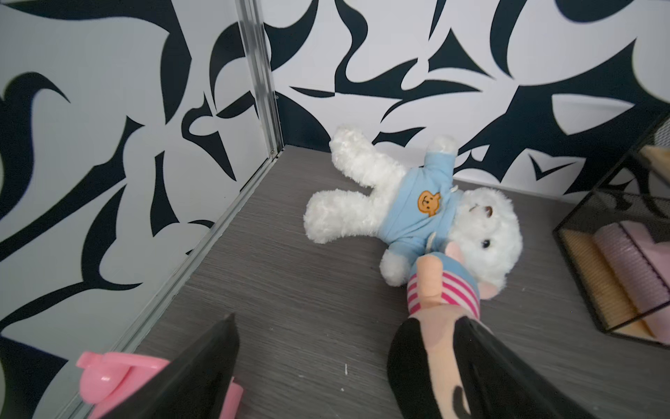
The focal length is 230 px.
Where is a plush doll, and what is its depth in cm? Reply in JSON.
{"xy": [415, 207], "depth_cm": 31.2}
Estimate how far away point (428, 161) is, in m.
0.35
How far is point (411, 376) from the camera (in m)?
0.19
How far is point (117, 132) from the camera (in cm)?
27.7
